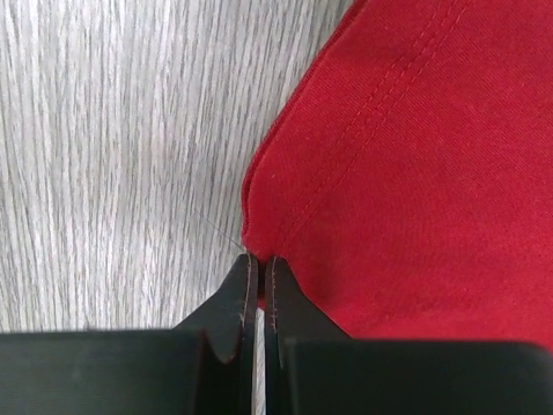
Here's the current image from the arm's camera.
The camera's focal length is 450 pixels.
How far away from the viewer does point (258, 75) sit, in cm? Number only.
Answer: 13.3
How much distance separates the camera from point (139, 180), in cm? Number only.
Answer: 14.7
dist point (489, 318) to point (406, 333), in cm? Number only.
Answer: 3.4
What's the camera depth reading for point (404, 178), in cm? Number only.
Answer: 14.8
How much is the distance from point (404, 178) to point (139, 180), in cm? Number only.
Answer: 8.6
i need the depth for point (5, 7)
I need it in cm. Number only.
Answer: 12.0
